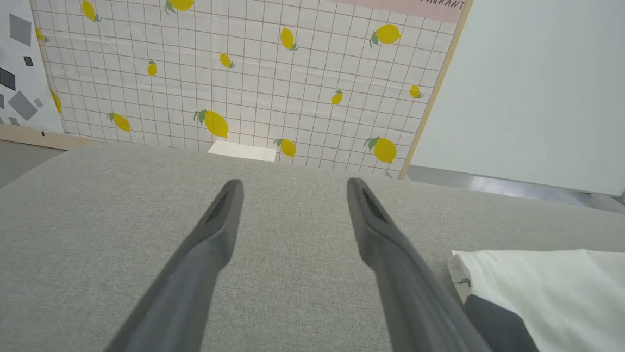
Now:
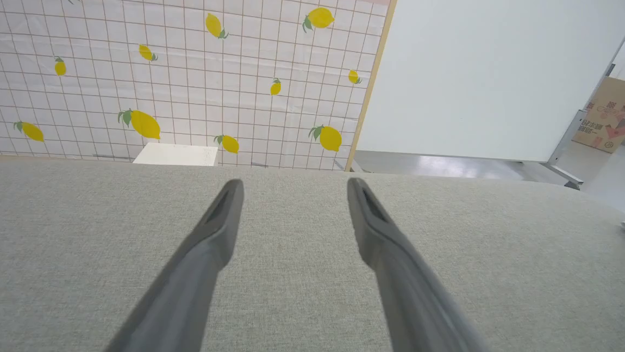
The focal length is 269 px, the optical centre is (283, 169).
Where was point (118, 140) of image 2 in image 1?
[191, 135]
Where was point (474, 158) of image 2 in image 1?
[537, 184]
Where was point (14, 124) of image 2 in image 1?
[107, 114]
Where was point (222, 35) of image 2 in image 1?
[293, 47]
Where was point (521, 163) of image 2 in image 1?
[589, 195]
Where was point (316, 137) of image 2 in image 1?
[370, 148]
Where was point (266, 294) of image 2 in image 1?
[348, 267]
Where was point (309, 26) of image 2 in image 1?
[376, 41]
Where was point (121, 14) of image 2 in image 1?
[208, 26]
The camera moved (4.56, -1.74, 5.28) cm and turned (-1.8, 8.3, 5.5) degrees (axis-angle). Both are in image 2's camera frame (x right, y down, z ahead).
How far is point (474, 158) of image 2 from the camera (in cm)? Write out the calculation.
Match in image 1: (537, 184)
Lens distortion: too large to triangulate
Estimated depth ~ 123.9 cm
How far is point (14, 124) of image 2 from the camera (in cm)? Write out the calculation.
Match in image 1: (107, 114)
Lens distortion: too large to triangulate
Estimated depth ~ 77.4 cm
